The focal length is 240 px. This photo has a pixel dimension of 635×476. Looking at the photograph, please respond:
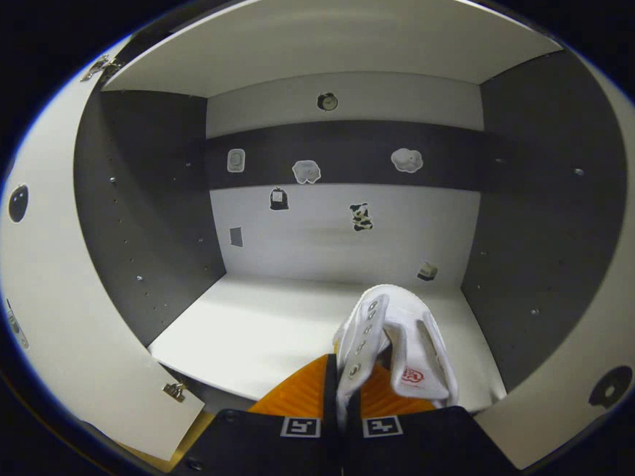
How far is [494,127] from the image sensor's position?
0.23 m

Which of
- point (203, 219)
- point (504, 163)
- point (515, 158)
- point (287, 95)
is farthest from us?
point (203, 219)

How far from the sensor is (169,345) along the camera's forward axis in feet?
0.88

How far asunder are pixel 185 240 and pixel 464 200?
0.49m

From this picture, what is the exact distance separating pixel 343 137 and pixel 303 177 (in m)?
0.10

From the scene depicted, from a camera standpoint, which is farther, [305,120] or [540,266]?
[305,120]

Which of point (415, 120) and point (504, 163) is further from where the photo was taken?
point (415, 120)

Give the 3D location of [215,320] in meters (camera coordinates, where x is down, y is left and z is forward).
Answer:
(0.152, 0.173, 0.340)

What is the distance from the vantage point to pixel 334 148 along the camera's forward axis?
35.8 cm

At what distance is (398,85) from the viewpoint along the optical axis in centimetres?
29.0

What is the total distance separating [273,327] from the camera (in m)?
0.33

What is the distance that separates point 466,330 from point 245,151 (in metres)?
0.51

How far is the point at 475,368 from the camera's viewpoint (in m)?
0.20

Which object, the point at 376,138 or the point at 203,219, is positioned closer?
the point at 376,138

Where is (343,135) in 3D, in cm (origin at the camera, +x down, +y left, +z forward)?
(-19.1, -3.9, 34.6)

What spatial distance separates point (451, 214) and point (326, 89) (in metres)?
0.32

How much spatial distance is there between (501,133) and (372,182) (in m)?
0.23

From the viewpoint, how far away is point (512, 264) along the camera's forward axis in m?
0.21

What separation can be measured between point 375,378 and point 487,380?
221mm

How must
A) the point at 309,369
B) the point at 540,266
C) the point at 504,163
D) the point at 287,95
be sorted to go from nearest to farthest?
the point at 309,369 < the point at 540,266 < the point at 504,163 < the point at 287,95

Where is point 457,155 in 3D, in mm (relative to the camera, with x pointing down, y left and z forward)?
(-158, -224, 309)

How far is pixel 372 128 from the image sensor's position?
331 mm

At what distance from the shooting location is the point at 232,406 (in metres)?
0.32
